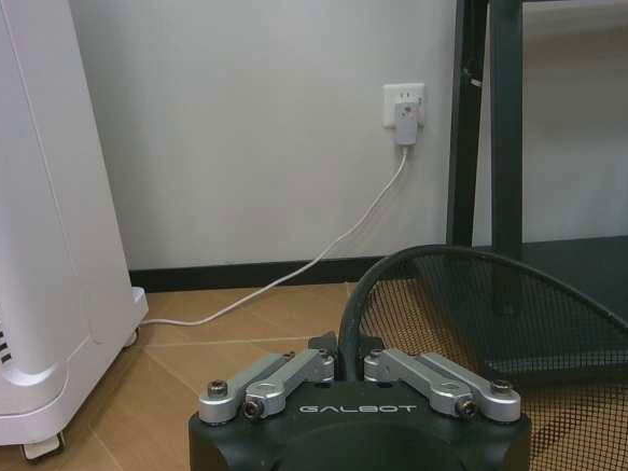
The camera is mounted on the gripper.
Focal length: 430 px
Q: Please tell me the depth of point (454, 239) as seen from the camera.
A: The depth of point (454, 239) is 82.6 cm.
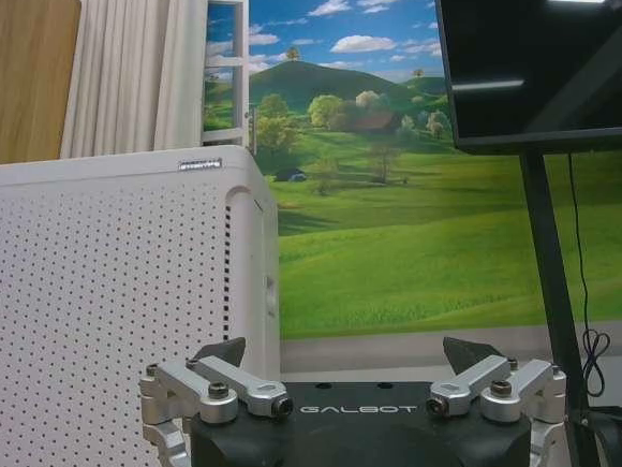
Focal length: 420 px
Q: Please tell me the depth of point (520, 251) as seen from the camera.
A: The depth of point (520, 251) is 108.2 cm.
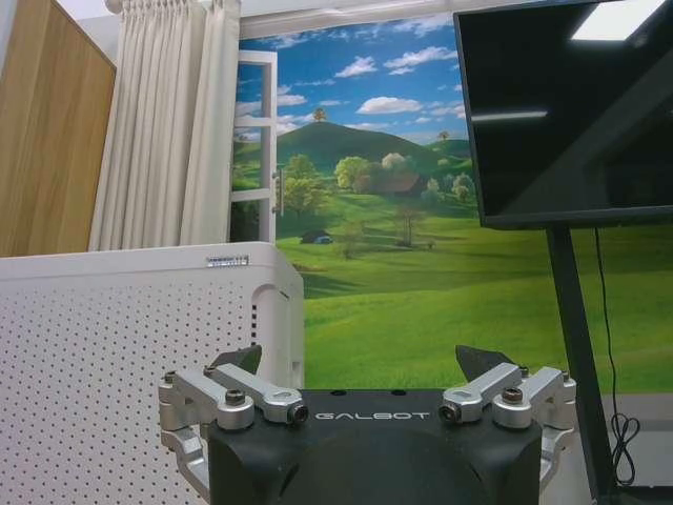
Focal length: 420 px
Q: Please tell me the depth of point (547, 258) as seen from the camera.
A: The depth of point (547, 258) is 110.9 cm.
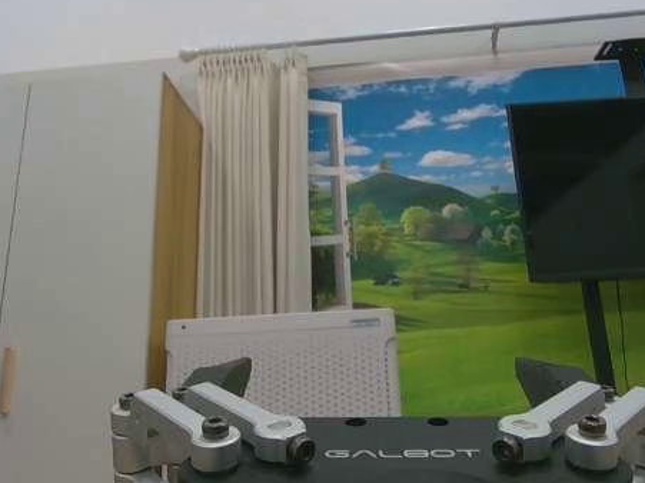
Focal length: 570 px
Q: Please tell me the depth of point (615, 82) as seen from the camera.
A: The depth of point (615, 82) is 197.1 cm.
